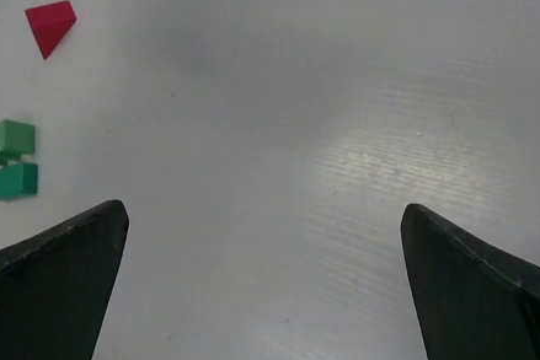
For the fingertips to be even with the green wood block @ column 7, row 140, the arm must advance 213 millimeters.
From the hand's current position, the green wood block @ column 7, row 140 is to the left.
